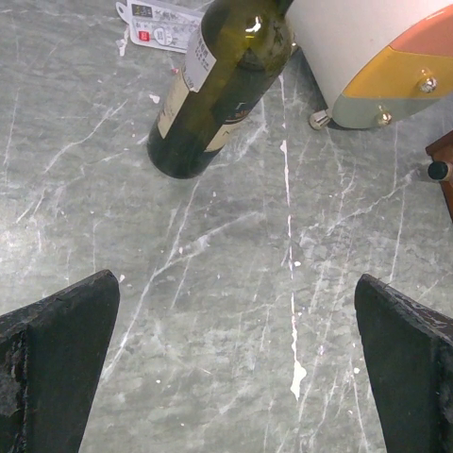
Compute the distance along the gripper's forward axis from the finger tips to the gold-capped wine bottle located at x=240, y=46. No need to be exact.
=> 21 cm
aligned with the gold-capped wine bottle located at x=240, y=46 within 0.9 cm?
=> no
